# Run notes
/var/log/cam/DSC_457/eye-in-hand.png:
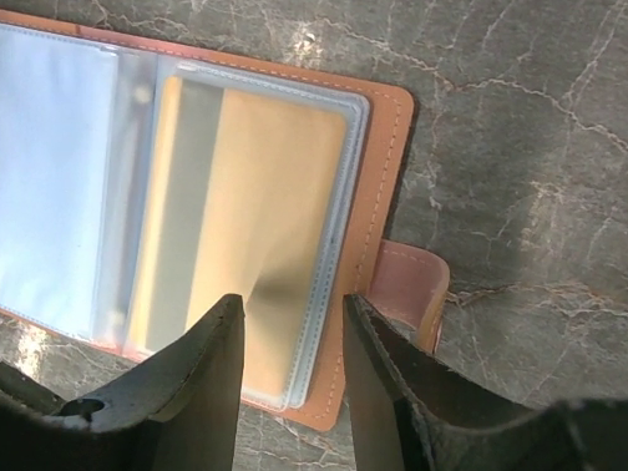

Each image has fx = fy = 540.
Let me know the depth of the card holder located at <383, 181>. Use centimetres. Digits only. 14.6
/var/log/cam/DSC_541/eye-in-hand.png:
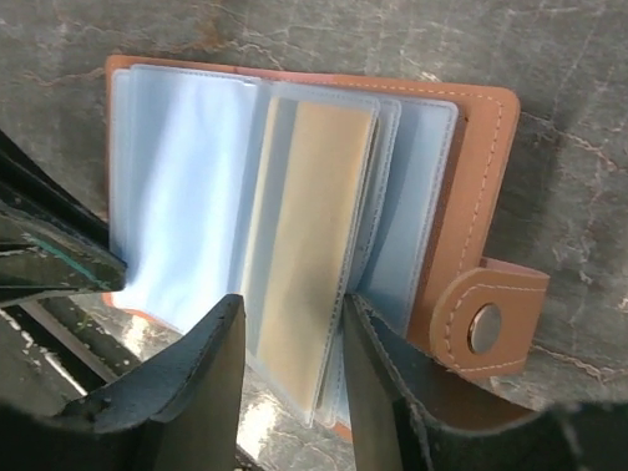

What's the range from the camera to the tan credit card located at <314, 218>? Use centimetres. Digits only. 15.8
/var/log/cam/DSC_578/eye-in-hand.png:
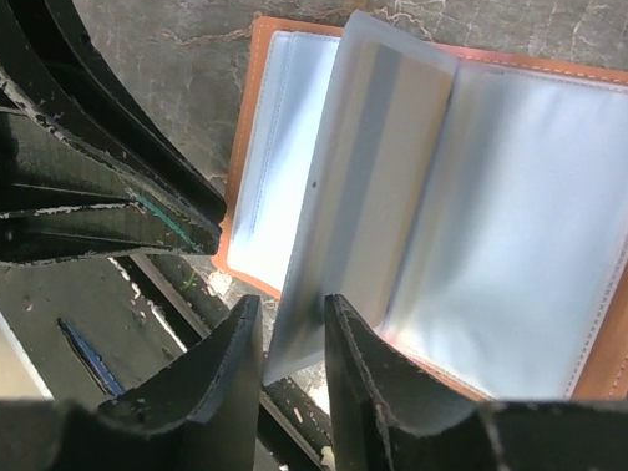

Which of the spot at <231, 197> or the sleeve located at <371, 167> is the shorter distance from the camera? sleeve located at <371, 167>
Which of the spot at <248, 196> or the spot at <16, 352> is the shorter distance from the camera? spot at <248, 196>
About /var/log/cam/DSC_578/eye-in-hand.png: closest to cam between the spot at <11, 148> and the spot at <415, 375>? spot at <415, 375>
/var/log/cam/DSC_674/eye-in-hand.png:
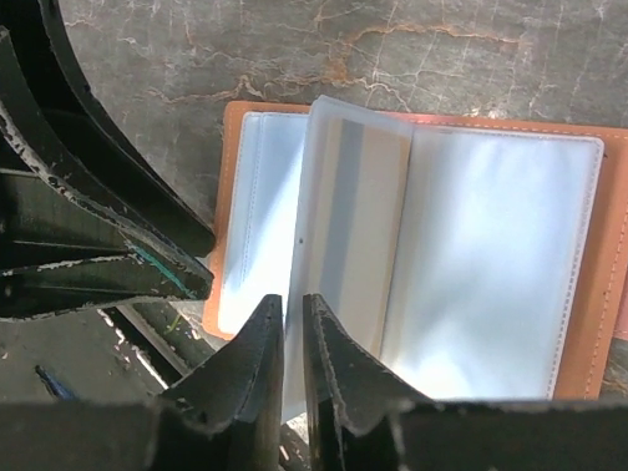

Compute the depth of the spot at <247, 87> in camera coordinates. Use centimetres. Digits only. 23.4
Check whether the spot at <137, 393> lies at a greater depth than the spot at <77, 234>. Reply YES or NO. YES
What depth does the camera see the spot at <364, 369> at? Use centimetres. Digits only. 9.0
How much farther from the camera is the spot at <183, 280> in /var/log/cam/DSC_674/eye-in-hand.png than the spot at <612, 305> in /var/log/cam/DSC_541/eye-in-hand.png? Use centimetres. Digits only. 6.0
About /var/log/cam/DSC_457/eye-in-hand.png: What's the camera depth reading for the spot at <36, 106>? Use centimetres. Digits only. 16.2
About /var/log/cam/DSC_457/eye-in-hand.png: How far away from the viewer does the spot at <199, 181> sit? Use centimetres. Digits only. 15.5
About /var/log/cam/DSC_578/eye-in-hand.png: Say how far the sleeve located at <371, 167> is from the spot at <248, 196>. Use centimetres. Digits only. 8.0
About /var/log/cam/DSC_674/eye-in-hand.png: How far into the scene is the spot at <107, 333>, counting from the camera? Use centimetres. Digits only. 28.7
